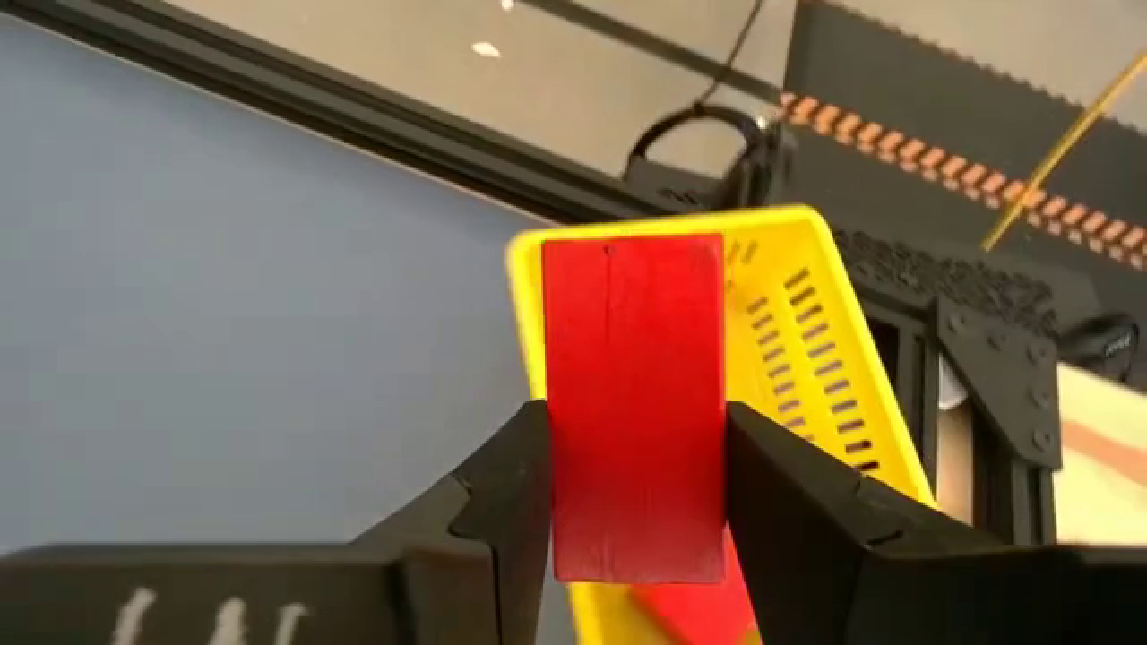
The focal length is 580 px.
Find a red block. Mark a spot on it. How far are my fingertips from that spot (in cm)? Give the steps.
Where the fingertips would meet: pixel (631, 423), depth: about 10.9 cm
Red block: pixel (631, 289), depth: about 9.9 cm
Forward = object depth - fingertip depth = 9.9 - 10.9 = -1.0 cm
Right of the fingertips: about -0.1 cm
Down from the fingertips: about -2.4 cm
Straight-line distance = sqrt(forward^2 + right^2 + down^2) = sqrt((-1.0)^2 + (-0.1)^2 + (-2.4)^2) = 2.6 cm
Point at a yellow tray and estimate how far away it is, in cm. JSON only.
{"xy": [802, 361], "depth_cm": 21.6}
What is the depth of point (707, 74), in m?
1.38
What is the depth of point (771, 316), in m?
0.23
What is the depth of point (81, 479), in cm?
18.2
